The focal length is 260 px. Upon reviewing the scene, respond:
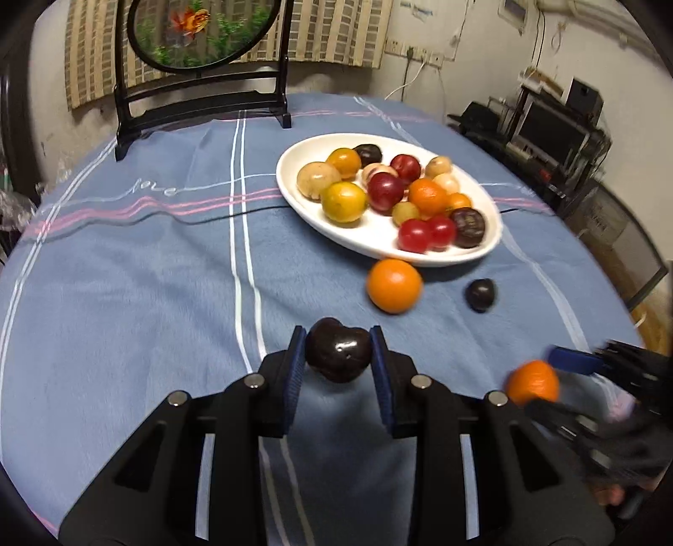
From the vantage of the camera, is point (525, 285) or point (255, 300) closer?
point (255, 300)

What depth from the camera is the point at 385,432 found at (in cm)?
12.5

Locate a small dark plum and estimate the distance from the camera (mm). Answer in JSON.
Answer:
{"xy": [480, 295], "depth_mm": 187}

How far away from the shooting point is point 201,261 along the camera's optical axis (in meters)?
0.181

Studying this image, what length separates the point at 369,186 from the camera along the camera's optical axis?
0.801 ft

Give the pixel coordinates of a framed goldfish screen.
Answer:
(202, 33)

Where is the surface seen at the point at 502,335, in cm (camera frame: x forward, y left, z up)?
(17.9, -14.0, -5.8)

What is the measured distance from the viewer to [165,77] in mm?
666

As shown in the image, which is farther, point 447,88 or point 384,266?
point 447,88

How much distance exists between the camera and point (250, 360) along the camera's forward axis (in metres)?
0.144

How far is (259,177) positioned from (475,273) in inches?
10.08

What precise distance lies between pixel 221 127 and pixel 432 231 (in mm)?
421

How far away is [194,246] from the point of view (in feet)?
0.630

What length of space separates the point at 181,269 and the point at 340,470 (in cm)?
17.3

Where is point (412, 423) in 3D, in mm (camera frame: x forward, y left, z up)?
(63, -22, -46)

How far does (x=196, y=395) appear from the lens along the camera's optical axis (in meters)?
0.122

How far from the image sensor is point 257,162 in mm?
310

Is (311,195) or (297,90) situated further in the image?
(297,90)

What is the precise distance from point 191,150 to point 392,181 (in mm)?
300

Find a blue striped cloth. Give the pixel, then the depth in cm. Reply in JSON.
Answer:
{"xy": [126, 273], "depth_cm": 16.5}
